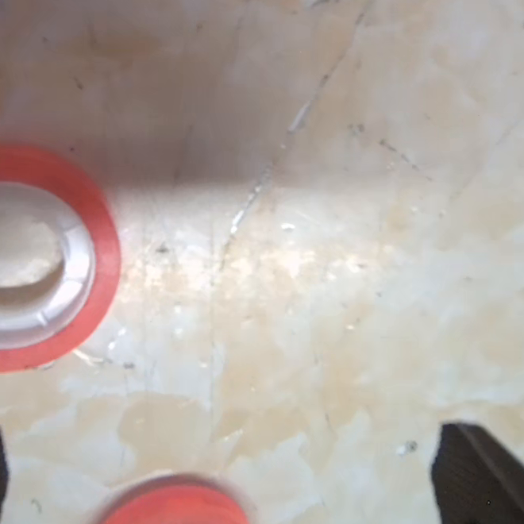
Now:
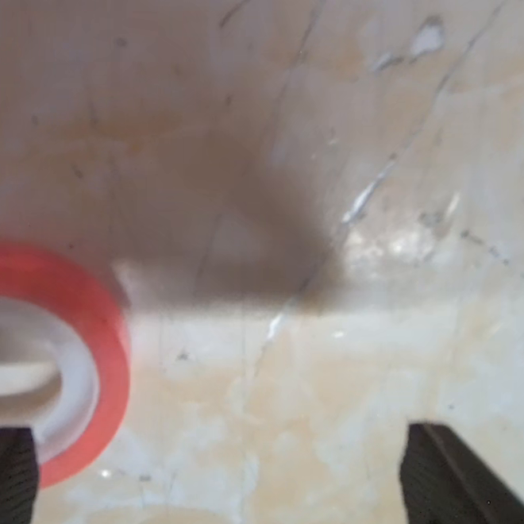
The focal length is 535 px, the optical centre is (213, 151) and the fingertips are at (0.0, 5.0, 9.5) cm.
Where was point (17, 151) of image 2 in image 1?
[30, 65]
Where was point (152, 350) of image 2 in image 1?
[137, 242]
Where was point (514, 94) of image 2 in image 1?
[413, 28]
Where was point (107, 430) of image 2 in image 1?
[100, 309]
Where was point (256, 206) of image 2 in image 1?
[220, 116]
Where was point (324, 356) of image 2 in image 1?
[277, 248]
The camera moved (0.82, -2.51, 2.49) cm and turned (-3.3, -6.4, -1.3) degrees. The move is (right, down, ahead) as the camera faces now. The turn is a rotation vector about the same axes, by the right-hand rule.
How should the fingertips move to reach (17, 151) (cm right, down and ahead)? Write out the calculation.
Same point in image 1: (30, 65)
Lens distortion: small
Without the rotation = (30, 65) rotated by (3.3, 6.4, 1.3) degrees = (95, 33)
Shift in y = 33 - 151 = -118 px
Pixels from centre = 33 - 151 = -118 px
Depth = (focal length * move down - pixels from centre * move ahead) / shift = (535 * (-2.51) - (-118) * 2.49) / (-118) = (-1342.85 - (-293.82)) / (-118) = -1049.03 / (-118) = 8.9 cm
Right of the camera = (x - centre x) * depth / focal length = (17 - 213) * 8.9 / 535 = -3.3 cm
Down from the camera = (y - centre y) * depth / focal length = (151 - 151) * 8.9 / 535 = 0.0 cm
From the fingertips = (right, down, depth) - fingertips = (-3.3, 0.0, 8.9) - (0.0, 5.0, 9.5) = (-3.3, -5.0, -0.6) cm
Between the fingers? no
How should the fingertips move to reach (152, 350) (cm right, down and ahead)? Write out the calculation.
Same point in image 1: (137, 242)
Lens distortion: small
Without the rotation = (137, 242) rotated by (3.3, 6.4, 1.3) degrees = (196, 209)
Shift in y = 209 - 350 = -141 px
Pixels from centre = 209 - 151 = 58 px
Depth = (focal length * move down - pixels from centre * move ahead) / shift = (535 * (-2.51) - 58 * 2.49) / (-141) = (-1342.85 - 144.42) / (-141) = -1487.27 / (-141) = 10.5 cm
Right of the camera ≈ -1.2 cm
Down from the camera ≈ 3.7 cm
From the fingertips = (right, down, depth) - fingertips = (-1.2, 3.7, 10.5) - (0.0, 5.0, 9.5) = (-1.2, -1.3, 1.0) cm
Between the fingers? maybe
